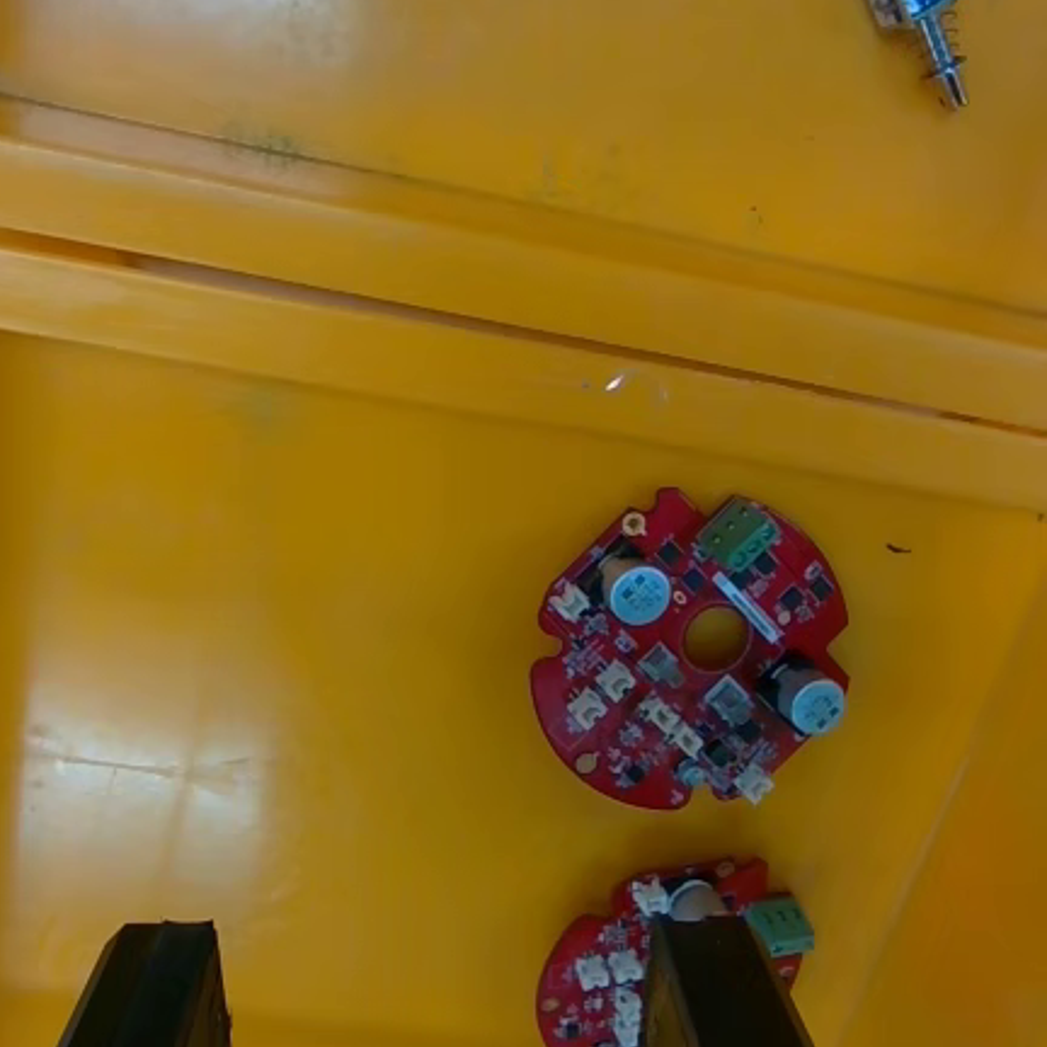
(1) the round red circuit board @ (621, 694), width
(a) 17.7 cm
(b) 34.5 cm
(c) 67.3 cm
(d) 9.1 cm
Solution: d
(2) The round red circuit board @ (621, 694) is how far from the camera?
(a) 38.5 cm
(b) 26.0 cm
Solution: b
